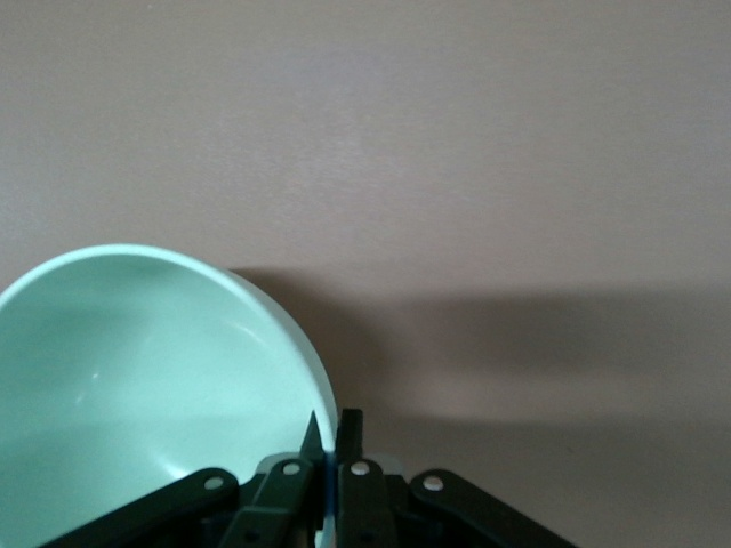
[request] What's the depth of the green bowl @ (149,377) in this frame?
[reply] Approximately 0.191 metres
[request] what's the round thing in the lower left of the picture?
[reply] it's a pale mint green bowl.
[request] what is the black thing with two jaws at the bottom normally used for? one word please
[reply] gripping
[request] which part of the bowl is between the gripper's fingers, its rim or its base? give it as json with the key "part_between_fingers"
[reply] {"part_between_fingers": "rim"}
[request] Compared with the spot at pixel (713,159), is the spot at pixel (192,246) farther from the camera?
[reply] Yes
[request] From this vantage point, how far off is the spot at pixel (564,410)?
[reply] Approximately 0.172 metres
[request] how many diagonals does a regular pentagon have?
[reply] a regular pentagon has five diagonals.
[request] Measured from the camera, is the spot at pixel (191,512) farther than the spot at pixel (459,48)?
[reply] No
